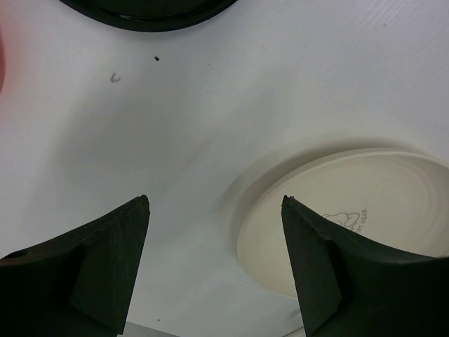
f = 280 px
Q: Compared with the jaws, is the black plate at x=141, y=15 on the left or the right?
Options: right | left
A: left
Q: how far ahead of the gripper tips is the black plate along its axis
Options: 1.8 cm | 7.2 cm | 3.6 cm
A: 7.2 cm
